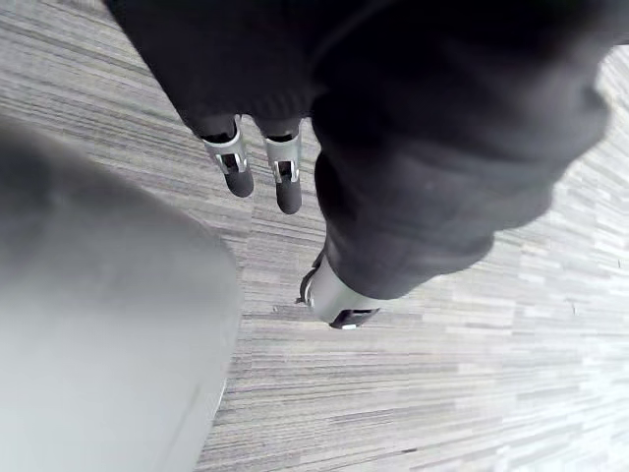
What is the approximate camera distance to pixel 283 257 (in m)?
0.581

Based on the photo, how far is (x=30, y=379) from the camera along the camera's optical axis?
0.288ft

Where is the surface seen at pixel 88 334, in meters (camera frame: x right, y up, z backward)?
(-0.077, -0.028, -0.099)

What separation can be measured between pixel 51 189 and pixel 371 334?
681 millimetres

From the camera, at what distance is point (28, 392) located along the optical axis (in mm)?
87

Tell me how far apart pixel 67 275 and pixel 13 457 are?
0.052m

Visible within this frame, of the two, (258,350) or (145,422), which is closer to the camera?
(145,422)

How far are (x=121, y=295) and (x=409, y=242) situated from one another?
3.98 inches

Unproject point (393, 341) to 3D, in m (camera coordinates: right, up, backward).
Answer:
(0.175, -0.232, -0.740)

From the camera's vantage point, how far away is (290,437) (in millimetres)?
653

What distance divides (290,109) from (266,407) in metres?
0.653

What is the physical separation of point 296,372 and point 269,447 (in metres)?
0.171

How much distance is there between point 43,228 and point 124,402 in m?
0.063

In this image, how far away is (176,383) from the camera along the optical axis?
0.118m

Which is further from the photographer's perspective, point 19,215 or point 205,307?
point 205,307

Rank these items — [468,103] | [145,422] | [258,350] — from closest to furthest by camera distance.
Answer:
[468,103]
[145,422]
[258,350]

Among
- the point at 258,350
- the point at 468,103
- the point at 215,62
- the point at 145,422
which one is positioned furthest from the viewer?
the point at 258,350

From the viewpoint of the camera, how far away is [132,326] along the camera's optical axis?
108mm

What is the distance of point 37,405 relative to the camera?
0.288ft

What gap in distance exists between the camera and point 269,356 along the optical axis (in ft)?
1.965

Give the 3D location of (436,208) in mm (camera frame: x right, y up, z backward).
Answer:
(26, 9, -69)

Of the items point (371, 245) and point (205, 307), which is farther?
point (205, 307)

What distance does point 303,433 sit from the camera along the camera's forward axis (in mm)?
663
